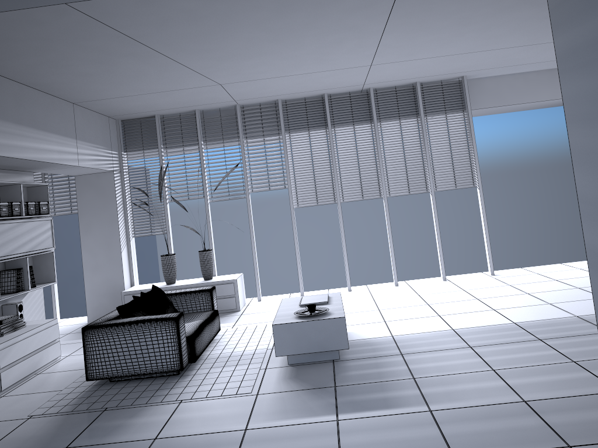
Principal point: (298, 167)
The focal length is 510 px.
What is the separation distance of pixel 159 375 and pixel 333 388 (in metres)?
1.72

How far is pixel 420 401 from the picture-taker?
11.5ft

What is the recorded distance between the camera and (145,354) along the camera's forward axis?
15.0 ft

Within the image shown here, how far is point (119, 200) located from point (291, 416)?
5.27m

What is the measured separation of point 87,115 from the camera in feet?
23.4

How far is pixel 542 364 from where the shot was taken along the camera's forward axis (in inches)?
154

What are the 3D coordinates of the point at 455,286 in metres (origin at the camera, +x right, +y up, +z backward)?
(2.20, -1.68, -7.24)

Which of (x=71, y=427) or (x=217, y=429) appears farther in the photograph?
(x=71, y=427)

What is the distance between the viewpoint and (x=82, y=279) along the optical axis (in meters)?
15.6

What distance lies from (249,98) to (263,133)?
648 mm

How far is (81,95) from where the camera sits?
637cm

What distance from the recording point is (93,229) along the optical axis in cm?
774

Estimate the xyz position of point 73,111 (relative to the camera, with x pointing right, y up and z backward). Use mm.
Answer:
(-2938, 728, -6717)

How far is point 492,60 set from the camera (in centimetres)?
710

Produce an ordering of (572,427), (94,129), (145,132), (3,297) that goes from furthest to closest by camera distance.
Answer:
(145,132), (94,129), (3,297), (572,427)

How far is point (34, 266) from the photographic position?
641cm

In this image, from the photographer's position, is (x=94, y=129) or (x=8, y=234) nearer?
(x=8, y=234)

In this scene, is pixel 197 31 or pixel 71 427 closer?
pixel 71 427

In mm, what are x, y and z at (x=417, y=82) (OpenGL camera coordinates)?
(1829, 1299, -7923)

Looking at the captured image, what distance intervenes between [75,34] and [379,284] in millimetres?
5704

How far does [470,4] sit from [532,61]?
3280mm

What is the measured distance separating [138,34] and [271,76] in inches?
90.8

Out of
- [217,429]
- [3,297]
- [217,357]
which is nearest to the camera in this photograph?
[217,429]
